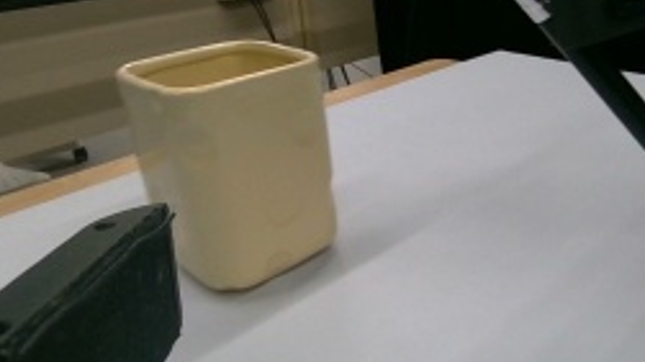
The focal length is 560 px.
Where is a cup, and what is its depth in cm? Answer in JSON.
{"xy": [222, 98], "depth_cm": 23.7}
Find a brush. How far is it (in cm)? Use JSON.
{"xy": [641, 121], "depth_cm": 21.4}
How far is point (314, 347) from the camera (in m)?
0.248
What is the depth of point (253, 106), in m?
0.248
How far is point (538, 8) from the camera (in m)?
0.203
